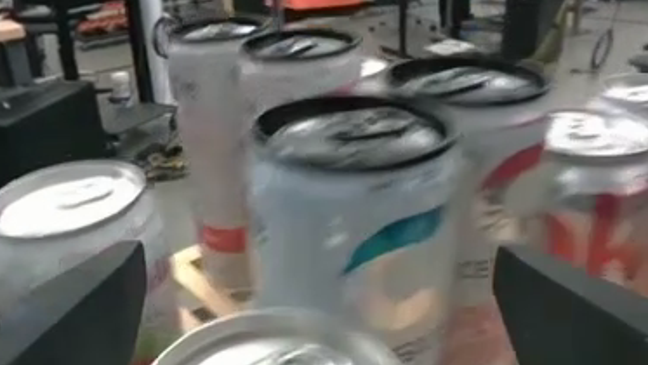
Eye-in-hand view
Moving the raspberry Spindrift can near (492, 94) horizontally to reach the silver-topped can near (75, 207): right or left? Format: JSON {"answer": "left"}
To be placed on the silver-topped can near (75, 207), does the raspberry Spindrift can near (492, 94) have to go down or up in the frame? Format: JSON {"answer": "down"}
